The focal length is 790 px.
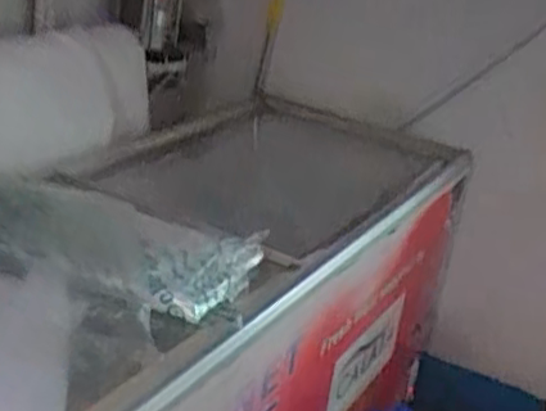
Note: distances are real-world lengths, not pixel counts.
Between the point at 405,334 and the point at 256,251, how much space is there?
96.5cm

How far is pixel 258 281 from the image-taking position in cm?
137.1

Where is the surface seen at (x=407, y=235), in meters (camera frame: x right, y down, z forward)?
(0.323, 0.072, 1.921)

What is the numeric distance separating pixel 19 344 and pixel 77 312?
0.310ft

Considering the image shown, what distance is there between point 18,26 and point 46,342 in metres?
0.934

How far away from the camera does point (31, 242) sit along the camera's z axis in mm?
1275

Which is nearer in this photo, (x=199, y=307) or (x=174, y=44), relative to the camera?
(x=199, y=307)

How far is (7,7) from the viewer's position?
5.828 ft

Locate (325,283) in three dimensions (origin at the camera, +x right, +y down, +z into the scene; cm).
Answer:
(9.5, 14.1, 144.7)

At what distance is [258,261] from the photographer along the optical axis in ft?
4.741

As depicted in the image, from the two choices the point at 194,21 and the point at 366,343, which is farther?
the point at 194,21

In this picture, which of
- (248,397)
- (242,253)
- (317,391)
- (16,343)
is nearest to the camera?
(16,343)

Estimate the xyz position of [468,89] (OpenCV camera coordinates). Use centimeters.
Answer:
(47.8, -28.5, 196.9)

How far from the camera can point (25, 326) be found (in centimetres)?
117.4

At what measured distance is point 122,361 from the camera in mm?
1065

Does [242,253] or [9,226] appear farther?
[242,253]

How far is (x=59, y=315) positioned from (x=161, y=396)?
9.59 inches

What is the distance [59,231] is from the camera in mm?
1362

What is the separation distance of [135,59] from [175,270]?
872 mm

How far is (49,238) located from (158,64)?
3.103 feet

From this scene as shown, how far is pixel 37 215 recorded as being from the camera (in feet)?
4.535

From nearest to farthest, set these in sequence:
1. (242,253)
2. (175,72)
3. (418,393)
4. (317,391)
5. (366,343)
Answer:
(242,253) → (317,391) → (366,343) → (175,72) → (418,393)

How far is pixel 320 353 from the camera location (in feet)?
5.192
